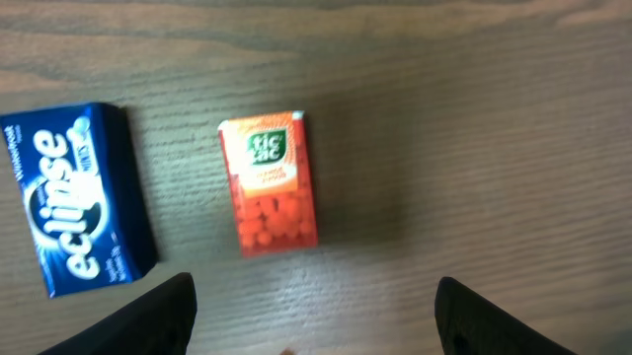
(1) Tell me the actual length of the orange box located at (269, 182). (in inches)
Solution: 2.4 inches
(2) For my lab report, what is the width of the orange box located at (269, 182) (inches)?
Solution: 1.4 inches
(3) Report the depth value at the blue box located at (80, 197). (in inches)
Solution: 5.1 inches
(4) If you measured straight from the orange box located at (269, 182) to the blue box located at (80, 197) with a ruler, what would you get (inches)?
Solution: 3.1 inches
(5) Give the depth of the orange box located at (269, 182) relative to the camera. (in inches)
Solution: 5.6 inches
